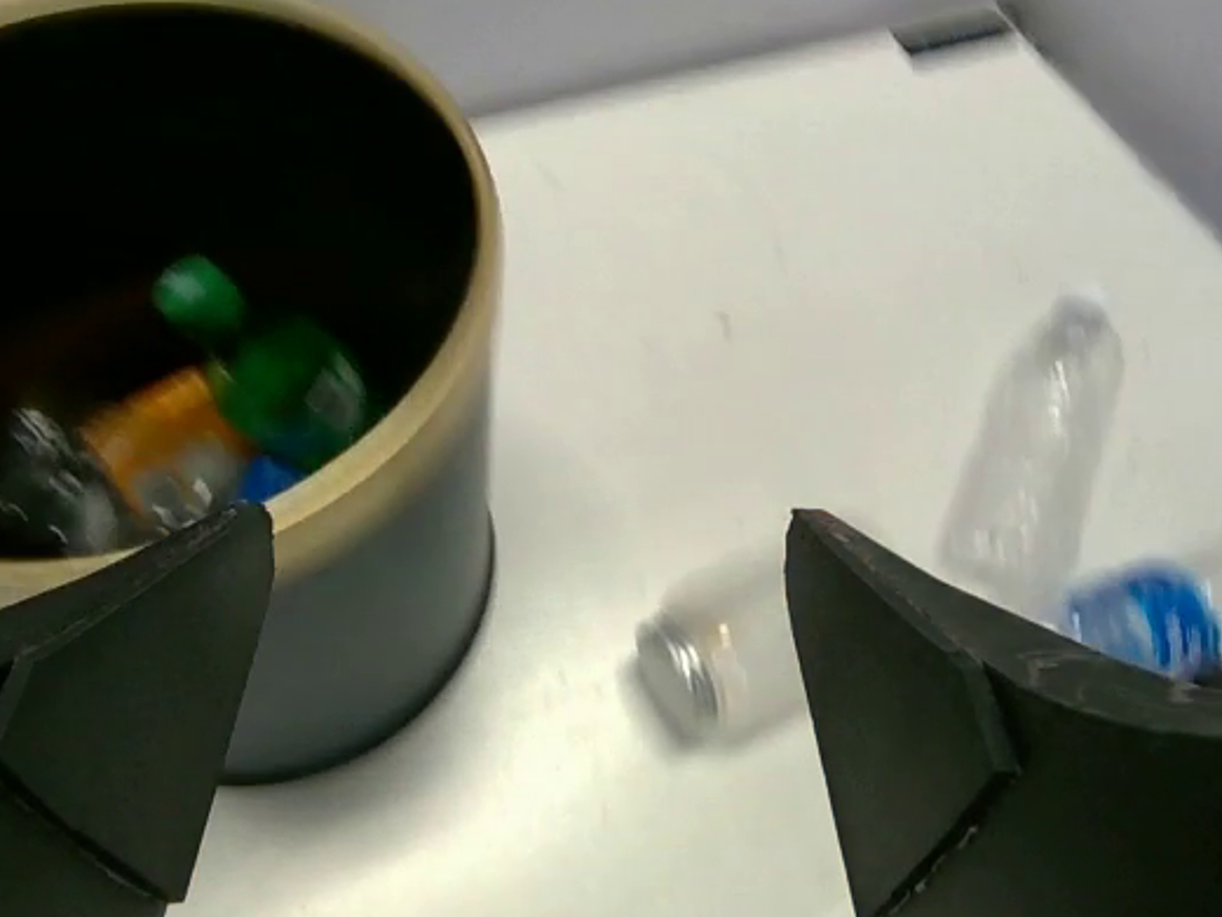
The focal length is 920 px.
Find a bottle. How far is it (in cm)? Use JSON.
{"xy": [1014, 524], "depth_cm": 53.8}
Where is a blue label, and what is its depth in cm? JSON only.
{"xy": [1145, 615], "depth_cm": 45.2}
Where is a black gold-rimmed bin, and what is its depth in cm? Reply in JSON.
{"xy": [45, 137], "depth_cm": 33.0}
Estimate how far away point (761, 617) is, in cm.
44.9
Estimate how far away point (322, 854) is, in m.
0.42
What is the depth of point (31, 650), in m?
0.09
